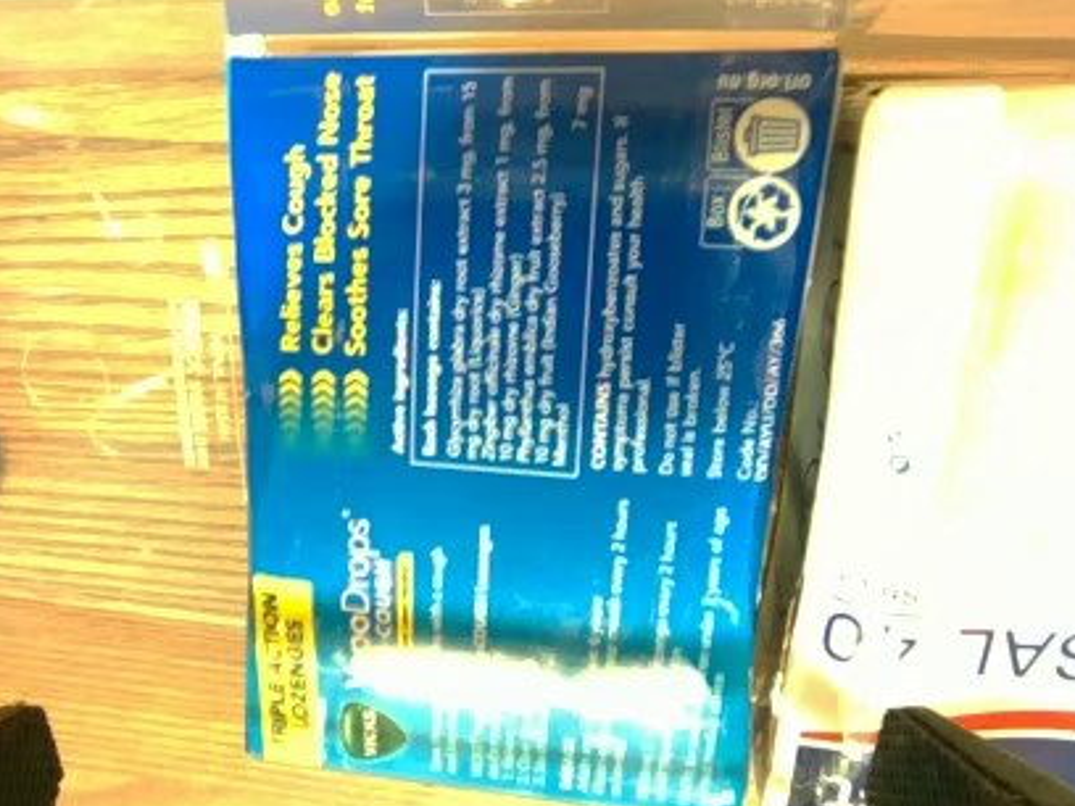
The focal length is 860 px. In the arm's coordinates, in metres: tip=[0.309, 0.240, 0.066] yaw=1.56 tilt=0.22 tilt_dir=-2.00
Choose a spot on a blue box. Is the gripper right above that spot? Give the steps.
Blue box: at (525, 422)
Going straight down, the gripper lands at: (502, 585)
Gap right in the image ≈ 0.004 m
Gap up in the image ≈ 0.026 m
Image right, in the arm's axes = (cos(yaw), sin(yaw)) = (cos(1.56), sin(1.56)) = (0.011, 1.000)
Image up, in the arm's axes = (-sin(yaw), cos(yaw)) = (-1.000, 0.011)
Move = gap right × image right + gap up × image up = 0.004 × (0.011, 1.000) + 0.026 × (-1.000, 0.011) = (-0.026, 0.004) m
Target = tip + move = (0.309, 0.240) + (-0.026, 0.004) = (0.283, 0.244) m
Distance to move = √((-0.026)² + 0.004²) = 0.026 m
Lined up (within 0.02 m)? 0.026 ≥ 0.02, so no
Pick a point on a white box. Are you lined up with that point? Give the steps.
White box: at (1063, 446)
Going straight down, the gripper lands at: (502, 585)
Gap right in the image ≈ 0.069 m
Gap up in the image ≈ 0.030 m
Image right, in the arm's axes = (cos(yaw), sin(yaw)) = (cos(1.56), sin(1.56)) = (0.011, 1.000)
Image up, in the arm's axes = (-sin(yaw), cos(yaw)) = (-1.000, 0.011)
Move = gap right × image right + gap up × image up = 0.069 × (0.011, 1.000) + 0.030 × (-1.000, 0.011) = (-0.029, 0.069) m
Target = tip + move = (0.309, 0.240) + (-0.029, 0.069) = (0.280, 0.309) m
Distance to move = √((-0.029)² + 0.069²) = 0.075 m
Lined up (within 0.02 m)? 0.075 ≥ 0.02, so no
